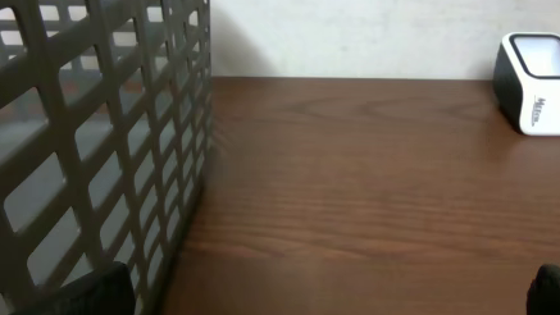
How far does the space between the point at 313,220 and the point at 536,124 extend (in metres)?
0.28

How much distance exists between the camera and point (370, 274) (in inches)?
12.11

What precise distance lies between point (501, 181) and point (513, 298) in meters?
0.14

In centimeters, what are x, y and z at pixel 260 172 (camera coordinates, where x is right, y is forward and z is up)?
(-1.8, 42.3, -1.4)

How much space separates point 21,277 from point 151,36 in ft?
0.43

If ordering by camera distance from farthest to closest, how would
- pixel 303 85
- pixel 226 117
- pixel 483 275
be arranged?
pixel 303 85 → pixel 226 117 → pixel 483 275

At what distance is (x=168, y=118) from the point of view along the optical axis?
0.854ft

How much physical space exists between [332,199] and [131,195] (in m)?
0.21

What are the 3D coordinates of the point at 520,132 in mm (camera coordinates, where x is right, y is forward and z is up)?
(279, 452, 28)

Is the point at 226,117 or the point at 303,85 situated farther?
the point at 303,85

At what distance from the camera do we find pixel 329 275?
31.0 centimetres

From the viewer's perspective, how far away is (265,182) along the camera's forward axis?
0.41 metres

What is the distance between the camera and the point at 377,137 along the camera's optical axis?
462 mm

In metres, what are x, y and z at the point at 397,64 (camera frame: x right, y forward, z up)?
(0.167, 0.572, 0.132)

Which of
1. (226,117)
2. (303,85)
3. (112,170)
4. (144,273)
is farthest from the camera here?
(303,85)

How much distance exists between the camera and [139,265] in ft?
0.78

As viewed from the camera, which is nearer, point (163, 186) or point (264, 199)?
point (163, 186)

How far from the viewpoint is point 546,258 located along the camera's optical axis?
30.5 cm

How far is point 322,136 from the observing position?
47.1 centimetres

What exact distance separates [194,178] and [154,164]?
108 millimetres

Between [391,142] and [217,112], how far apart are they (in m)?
0.22

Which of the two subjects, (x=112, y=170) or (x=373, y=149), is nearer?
(x=112, y=170)

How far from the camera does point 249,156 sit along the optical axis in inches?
17.59
